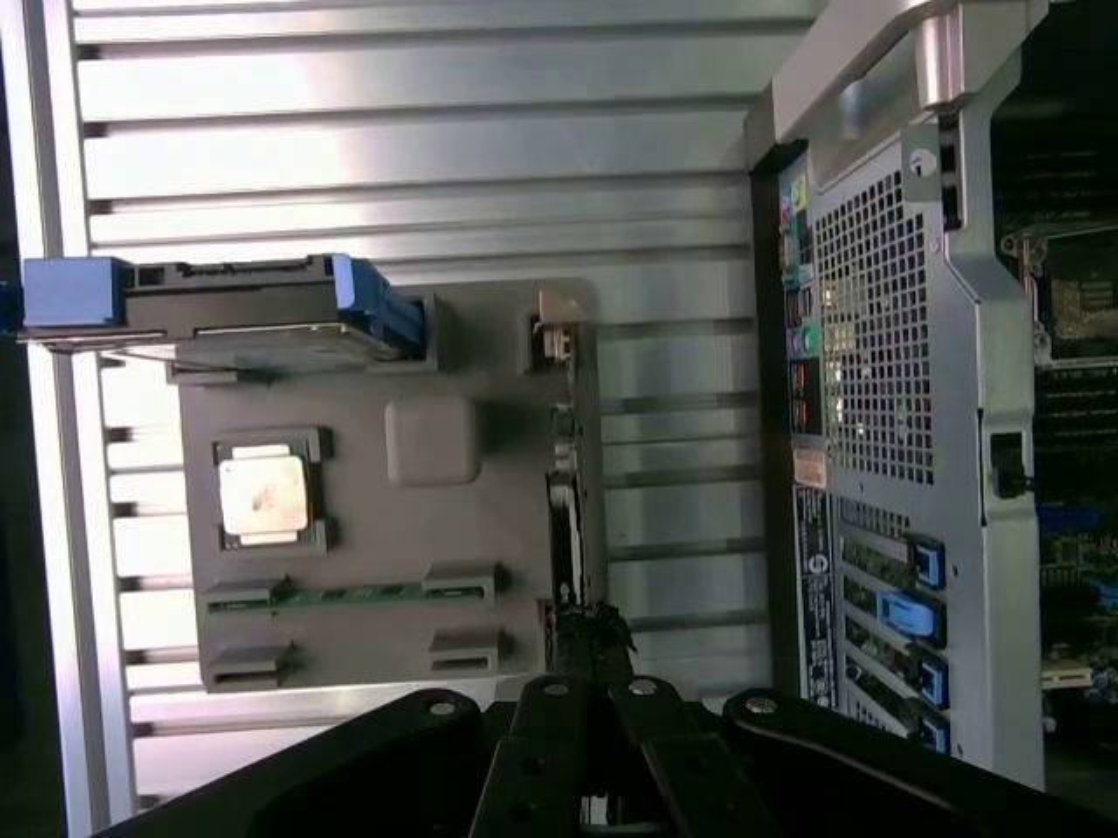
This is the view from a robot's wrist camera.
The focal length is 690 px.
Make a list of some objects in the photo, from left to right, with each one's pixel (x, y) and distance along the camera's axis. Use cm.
1. green RAM stick: [397, 592]; 34.4 cm
2. silver computer case: [909, 468]; 24.6 cm

